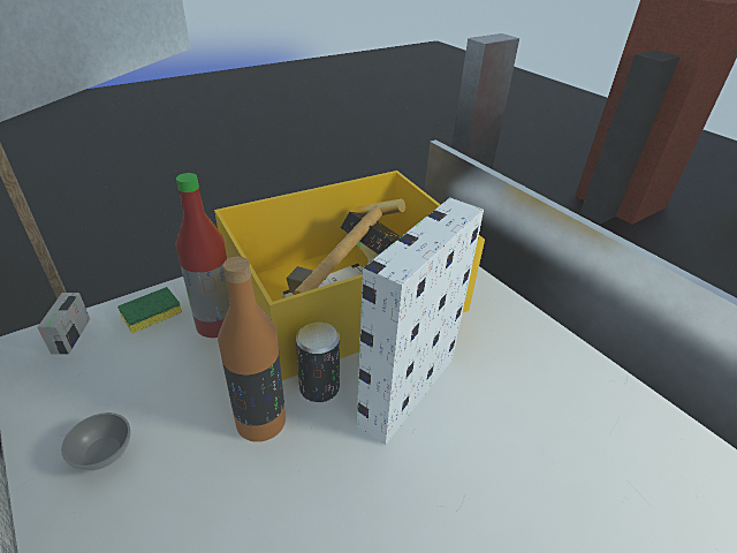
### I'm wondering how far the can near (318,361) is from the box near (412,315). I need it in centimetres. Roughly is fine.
around 19 centimetres

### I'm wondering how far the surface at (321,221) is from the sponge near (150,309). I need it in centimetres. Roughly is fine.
around 38 centimetres

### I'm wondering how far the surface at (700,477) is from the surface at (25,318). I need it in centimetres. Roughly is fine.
around 244 centimetres

